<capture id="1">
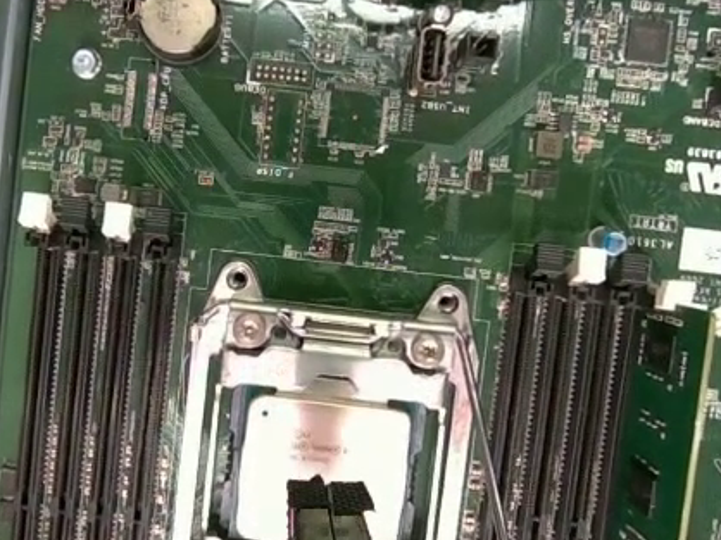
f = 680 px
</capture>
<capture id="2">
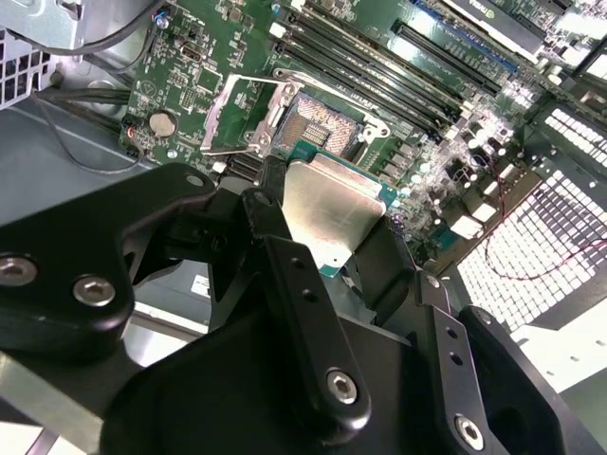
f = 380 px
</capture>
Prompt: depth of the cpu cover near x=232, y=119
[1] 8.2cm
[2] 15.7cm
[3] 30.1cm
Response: [3] 30.1cm

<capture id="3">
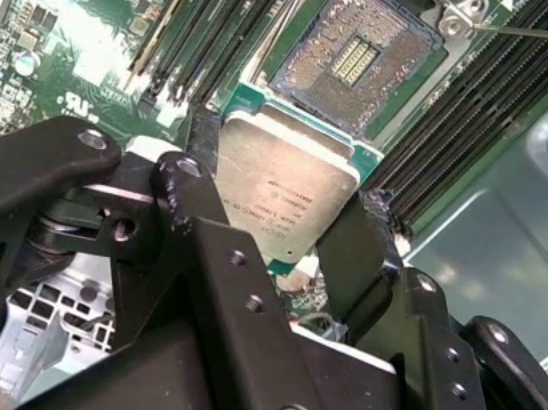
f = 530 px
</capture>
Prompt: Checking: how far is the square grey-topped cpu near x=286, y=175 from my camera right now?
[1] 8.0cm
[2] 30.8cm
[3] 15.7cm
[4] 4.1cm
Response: [3] 15.7cm

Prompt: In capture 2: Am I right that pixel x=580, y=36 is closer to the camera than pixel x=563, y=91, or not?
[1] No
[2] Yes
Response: [1] No

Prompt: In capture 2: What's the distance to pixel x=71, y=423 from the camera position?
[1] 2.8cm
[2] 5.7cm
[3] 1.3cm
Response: [2] 5.7cm

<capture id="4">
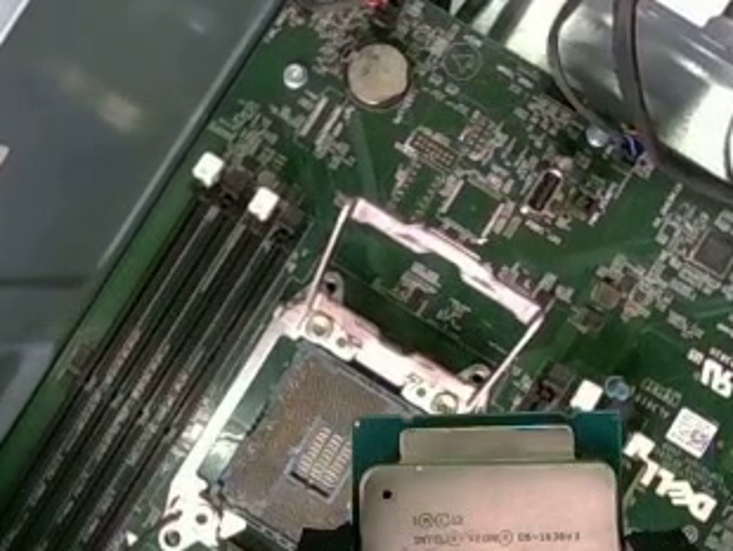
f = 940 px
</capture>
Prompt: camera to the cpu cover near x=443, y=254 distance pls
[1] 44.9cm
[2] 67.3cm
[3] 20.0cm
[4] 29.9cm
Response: [4] 29.9cm

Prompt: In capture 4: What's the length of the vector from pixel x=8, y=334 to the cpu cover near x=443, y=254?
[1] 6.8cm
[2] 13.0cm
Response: [2] 13.0cm

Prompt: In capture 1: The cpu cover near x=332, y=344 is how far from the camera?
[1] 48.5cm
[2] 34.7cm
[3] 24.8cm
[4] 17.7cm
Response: [4] 17.7cm

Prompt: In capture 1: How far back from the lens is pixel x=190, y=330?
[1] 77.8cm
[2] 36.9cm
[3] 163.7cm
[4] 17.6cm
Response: [4] 17.6cm

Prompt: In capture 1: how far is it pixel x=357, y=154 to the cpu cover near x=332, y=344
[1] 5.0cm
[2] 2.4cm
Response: [1] 5.0cm

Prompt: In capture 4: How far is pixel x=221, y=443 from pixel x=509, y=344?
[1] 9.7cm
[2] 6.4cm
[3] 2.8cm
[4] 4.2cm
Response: [1] 9.7cm

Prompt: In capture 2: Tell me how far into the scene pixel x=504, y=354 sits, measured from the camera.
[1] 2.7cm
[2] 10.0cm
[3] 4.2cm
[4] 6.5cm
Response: [2] 10.0cm

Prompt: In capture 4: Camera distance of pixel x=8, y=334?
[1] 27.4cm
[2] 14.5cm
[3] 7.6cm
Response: [1] 27.4cm

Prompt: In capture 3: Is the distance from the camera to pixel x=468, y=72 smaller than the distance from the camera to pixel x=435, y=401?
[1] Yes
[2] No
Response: [2] No

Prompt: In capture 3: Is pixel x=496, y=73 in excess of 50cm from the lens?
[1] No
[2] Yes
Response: [1] No

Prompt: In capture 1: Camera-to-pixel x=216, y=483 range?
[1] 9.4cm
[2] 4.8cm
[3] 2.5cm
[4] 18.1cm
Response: [4] 18.1cm

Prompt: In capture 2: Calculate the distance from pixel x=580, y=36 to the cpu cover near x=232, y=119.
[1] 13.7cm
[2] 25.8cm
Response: [2] 25.8cm

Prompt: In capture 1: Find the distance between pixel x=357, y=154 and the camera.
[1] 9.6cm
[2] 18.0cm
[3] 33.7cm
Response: [2] 18.0cm

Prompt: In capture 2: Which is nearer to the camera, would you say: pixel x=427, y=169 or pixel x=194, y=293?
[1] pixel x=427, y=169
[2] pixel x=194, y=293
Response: [2] pixel x=194, y=293

